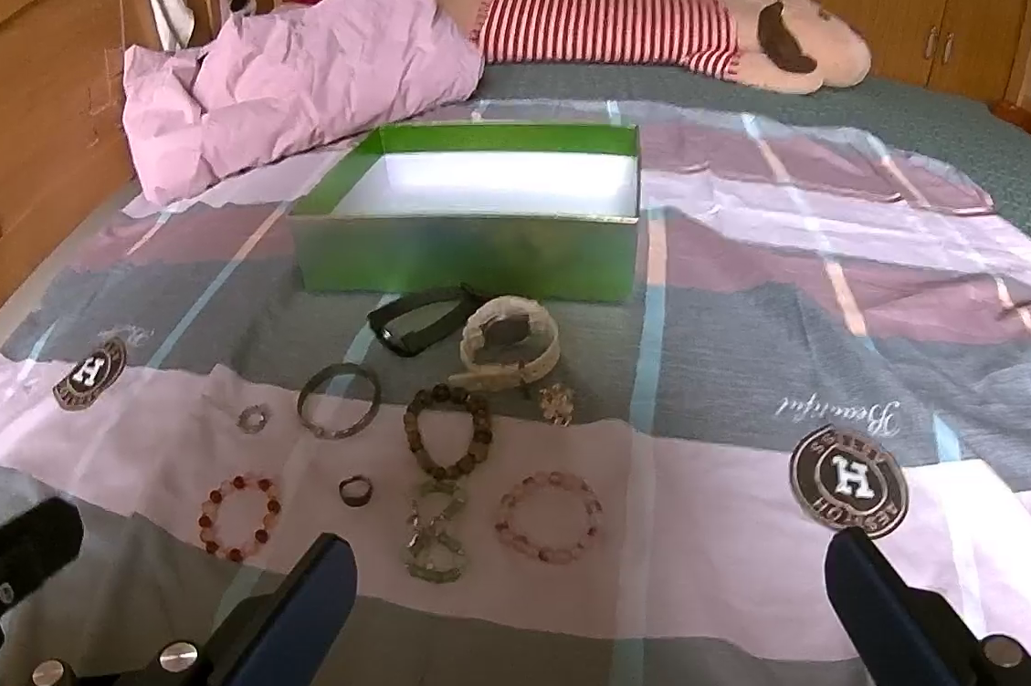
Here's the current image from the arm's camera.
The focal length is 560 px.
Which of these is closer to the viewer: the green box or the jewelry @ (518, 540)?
The jewelry.
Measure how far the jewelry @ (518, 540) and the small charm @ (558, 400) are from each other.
10 cm.
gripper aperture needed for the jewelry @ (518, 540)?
5 cm.
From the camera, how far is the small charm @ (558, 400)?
34 cm.
